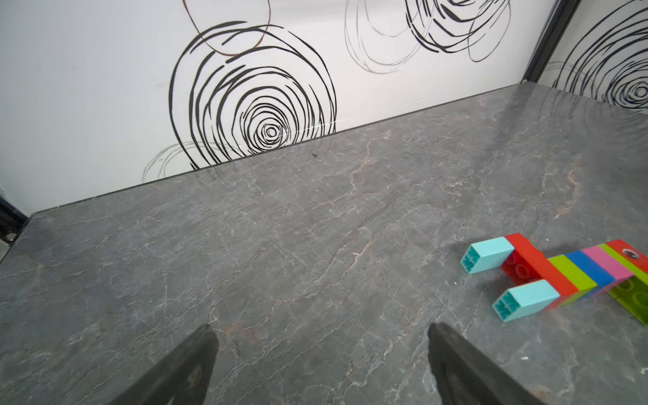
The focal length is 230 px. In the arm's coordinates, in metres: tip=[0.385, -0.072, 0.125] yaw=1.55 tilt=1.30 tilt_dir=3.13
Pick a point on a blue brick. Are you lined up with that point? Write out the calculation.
Blue brick: at (487, 253)
Spot straight below the gripper: (328, 396)
Gap right in the picture ~ 0.162 m
Gap up in the picture ~ 0.099 m
Picture right, in the arm's axes = (cos(yaw), sin(yaw)) = (cos(1.55), sin(1.55)) = (0.021, 1.000)
Picture up, in the arm's axes = (-sin(yaw), cos(yaw)) = (-1.000, 0.021)
Move = gap right * picture right + gap up * picture up = 0.162 * (0.021, 1.000) + 0.099 * (-1.000, 0.021) = (-0.096, 0.164) m
New position = tip + move = (0.385, -0.072) + (-0.096, 0.164) = (0.289, 0.092) m
Distance to move = sqrt((-0.096)**2 + 0.164**2) = 0.190 m
Lined up (within 0.02 m)? 0.190 >= 0.02, so no
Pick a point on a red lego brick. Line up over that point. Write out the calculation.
Red lego brick: at (527, 266)
Spot straight below the gripper: (328, 396)
Gap right in the picture ~ 0.194 m
Gap up in the picture ~ 0.086 m
Picture right, in the arm's axes = (cos(yaw), sin(yaw)) = (cos(1.55), sin(1.55)) = (0.021, 1.000)
Picture up, in the arm's axes = (-sin(yaw), cos(yaw)) = (-1.000, 0.021)
Move = gap right * picture right + gap up * picture up = 0.194 * (0.021, 1.000) + 0.086 * (-1.000, 0.021) = (-0.082, 0.196) m
New position = tip + move = (0.385, -0.072) + (-0.082, 0.196) = (0.303, 0.124) m
Distance to move = sqrt((-0.082)**2 + 0.196**2) = 0.212 m
Lined up before the move (within 0.02 m)? 0.212 >= 0.02, so no
